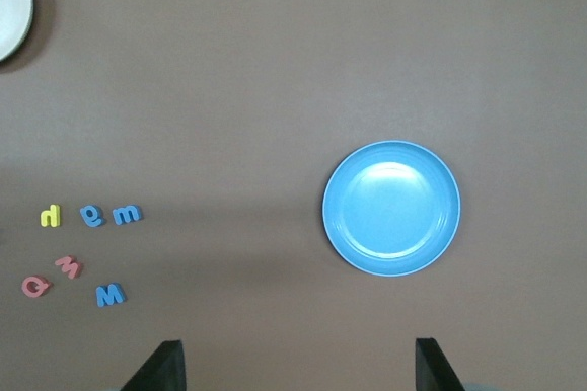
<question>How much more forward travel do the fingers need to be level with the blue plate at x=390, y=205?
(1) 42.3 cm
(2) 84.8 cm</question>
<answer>1</answer>
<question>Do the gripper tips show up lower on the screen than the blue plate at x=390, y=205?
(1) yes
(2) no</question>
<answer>1</answer>
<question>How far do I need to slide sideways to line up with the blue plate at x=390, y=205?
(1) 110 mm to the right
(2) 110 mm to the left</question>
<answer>1</answer>
